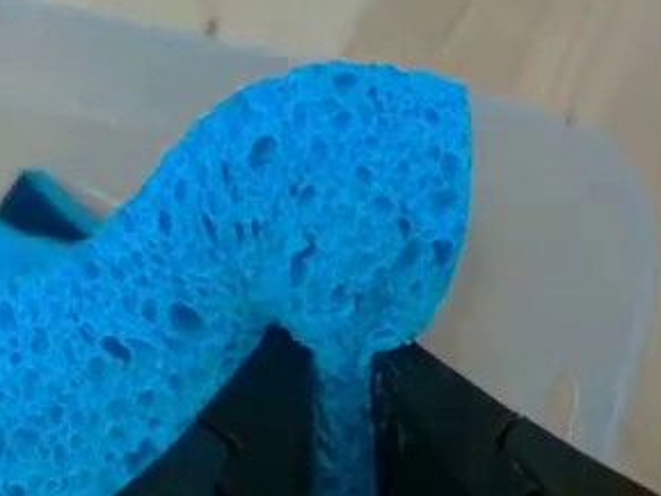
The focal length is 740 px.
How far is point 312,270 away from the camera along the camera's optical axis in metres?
0.099

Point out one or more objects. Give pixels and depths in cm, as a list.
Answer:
- bright blue sponge (204, 259): 10.4 cm

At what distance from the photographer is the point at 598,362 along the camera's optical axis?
21.6 centimetres

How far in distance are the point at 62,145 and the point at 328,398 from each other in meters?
0.147

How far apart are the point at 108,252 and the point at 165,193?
0.043 feet

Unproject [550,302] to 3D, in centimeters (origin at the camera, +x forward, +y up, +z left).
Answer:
(21.5, -1.5, -6.1)

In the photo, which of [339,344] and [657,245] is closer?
[339,344]

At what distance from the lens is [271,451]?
2.70 inches

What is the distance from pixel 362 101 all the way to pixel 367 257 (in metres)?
0.021

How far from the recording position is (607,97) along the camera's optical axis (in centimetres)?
21.4

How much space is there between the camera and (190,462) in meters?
0.066

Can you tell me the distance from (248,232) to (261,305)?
0.40 inches

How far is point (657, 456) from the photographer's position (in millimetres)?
217

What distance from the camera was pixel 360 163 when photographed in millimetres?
100

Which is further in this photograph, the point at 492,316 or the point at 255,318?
the point at 492,316

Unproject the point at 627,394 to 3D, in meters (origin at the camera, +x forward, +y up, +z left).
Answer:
(0.217, -0.041, -0.082)

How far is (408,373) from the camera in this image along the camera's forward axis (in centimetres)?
8.9
